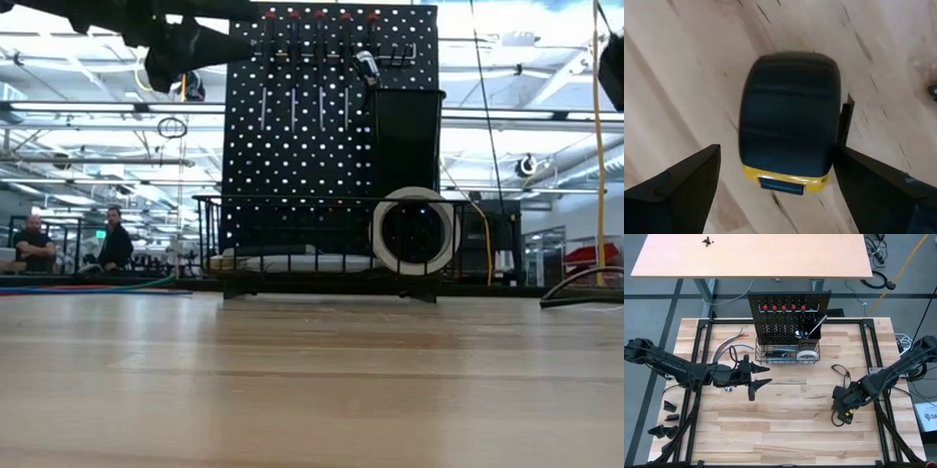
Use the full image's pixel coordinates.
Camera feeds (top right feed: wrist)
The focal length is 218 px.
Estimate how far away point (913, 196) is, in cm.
5.9
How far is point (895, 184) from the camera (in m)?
0.066
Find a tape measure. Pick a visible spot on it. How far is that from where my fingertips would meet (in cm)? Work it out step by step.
Where the fingertips would meet: at (778, 151), depth ≈ 10.9 cm
Tape measure: at (789, 119), depth ≈ 10.1 cm
Ahead = object depth − fingertip depth = 10.1 − 10.9 = -0.8 cm
Right of the fingertips ≈ 0.4 cm
Down from the fingertips ≈ -1.6 cm
Total distance = √(ahead² + right² + down²) = √((-0.8)² + 0.4² + (-1.6)²) = 1.8 cm
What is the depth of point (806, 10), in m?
0.150
